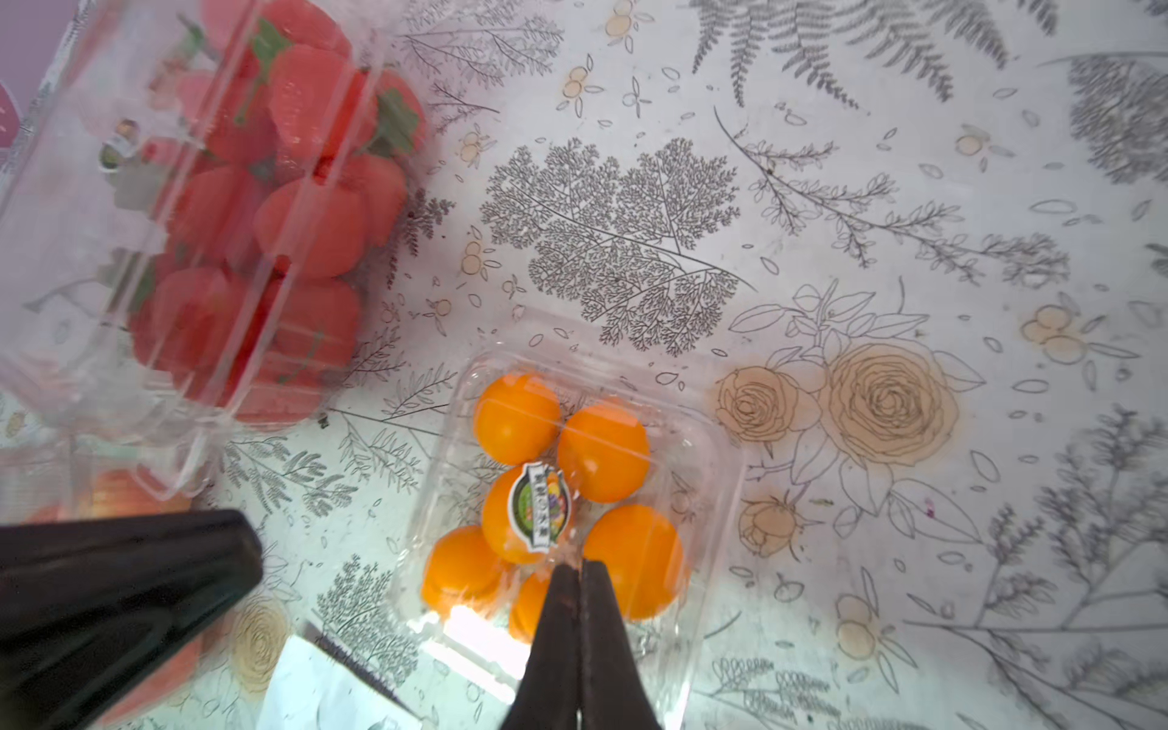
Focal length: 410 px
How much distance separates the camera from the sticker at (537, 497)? About 5.1 inches
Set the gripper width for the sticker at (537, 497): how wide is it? About 0.8 inches
